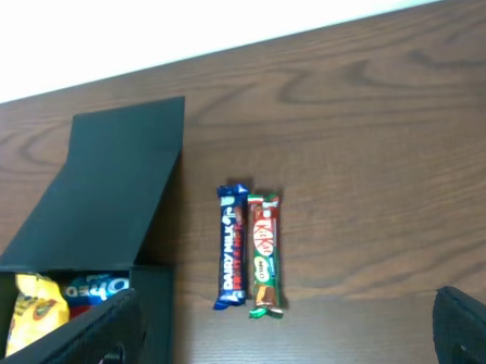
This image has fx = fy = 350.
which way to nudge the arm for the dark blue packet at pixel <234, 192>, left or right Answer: left
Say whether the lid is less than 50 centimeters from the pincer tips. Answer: yep
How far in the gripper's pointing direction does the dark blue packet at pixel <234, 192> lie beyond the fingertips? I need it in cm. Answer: 31.4 centimeters
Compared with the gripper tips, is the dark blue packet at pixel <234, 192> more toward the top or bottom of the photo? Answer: top
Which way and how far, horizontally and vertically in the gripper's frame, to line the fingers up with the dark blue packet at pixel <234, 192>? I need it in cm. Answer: 6.1 centimeters to the left, 11.4 centimeters down
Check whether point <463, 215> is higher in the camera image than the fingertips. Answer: yep
